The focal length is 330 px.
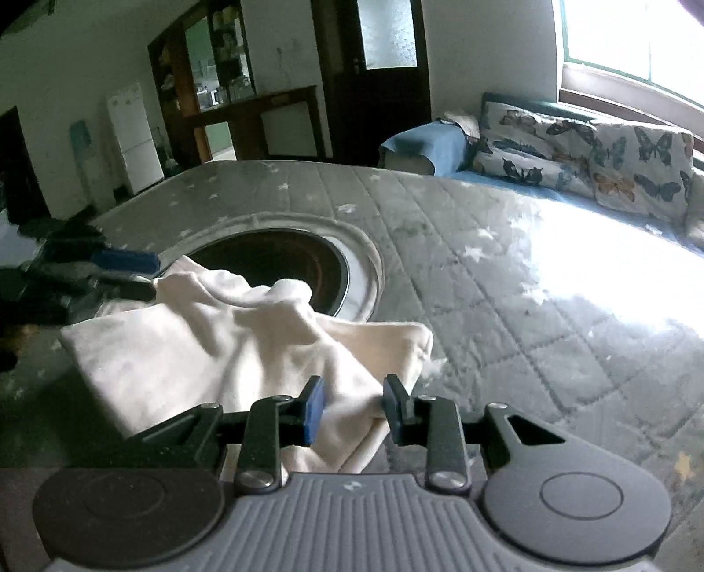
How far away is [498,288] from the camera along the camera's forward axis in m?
0.26

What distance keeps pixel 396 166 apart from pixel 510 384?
1.19 meters

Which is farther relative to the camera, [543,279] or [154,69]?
[154,69]

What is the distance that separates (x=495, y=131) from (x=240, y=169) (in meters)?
1.33

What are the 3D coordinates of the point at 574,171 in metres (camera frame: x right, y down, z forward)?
(1.024, -0.612, 1.166)

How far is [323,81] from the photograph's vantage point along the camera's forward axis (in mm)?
2074

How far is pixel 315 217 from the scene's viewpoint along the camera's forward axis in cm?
39.5

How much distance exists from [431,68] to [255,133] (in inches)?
70.62

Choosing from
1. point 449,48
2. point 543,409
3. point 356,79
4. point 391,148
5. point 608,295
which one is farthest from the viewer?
point 356,79

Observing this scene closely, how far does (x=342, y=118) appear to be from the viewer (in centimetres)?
228.5

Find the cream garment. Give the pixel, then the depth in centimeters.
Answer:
(229, 348), 18.5 centimeters

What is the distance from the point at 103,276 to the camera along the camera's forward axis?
0.18 meters

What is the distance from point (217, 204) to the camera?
49.2cm

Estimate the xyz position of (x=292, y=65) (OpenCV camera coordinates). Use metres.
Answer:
(-0.483, -1.934, 2.106)

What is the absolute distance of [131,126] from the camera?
3.00 metres

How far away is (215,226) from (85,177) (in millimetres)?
4609

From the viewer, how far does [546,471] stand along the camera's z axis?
5.3 centimetres

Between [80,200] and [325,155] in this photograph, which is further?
[80,200]

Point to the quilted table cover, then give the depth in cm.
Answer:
(506, 308), 23.6 cm
